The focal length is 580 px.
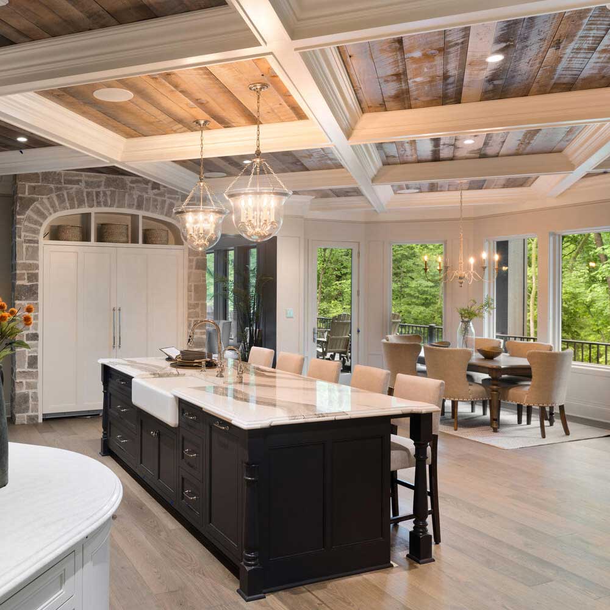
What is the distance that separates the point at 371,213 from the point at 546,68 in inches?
211

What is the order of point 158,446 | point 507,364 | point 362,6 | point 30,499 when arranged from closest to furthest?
1. point 30,499
2. point 362,6
3. point 158,446
4. point 507,364

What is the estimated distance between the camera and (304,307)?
849 centimetres

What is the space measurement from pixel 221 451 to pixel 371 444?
2.60 feet

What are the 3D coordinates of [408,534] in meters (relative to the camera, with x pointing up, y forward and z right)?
(-1.39, 3.50, 0.63)

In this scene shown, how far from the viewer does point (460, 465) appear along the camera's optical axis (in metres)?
4.93

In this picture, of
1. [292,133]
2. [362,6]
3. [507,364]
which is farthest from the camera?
[507,364]

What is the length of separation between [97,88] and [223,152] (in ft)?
4.30

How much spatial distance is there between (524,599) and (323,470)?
110cm

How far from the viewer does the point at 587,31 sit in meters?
3.02

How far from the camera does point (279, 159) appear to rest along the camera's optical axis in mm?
5891

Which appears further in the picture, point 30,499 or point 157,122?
point 157,122

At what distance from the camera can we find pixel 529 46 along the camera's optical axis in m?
3.17

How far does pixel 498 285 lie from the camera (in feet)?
27.2

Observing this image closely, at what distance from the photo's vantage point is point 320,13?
105 inches

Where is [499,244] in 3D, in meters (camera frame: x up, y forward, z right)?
(0.87, 8.24, 2.78)

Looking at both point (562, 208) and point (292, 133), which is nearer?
point (292, 133)

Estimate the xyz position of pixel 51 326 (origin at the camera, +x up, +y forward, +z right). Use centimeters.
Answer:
(-24, 655, -288)

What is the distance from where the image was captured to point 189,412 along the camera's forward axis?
3.40 m

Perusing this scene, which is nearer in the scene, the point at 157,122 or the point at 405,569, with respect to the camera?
the point at 405,569

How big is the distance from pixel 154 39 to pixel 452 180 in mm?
3884

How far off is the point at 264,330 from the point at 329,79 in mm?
4968

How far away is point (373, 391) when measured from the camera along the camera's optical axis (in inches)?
151
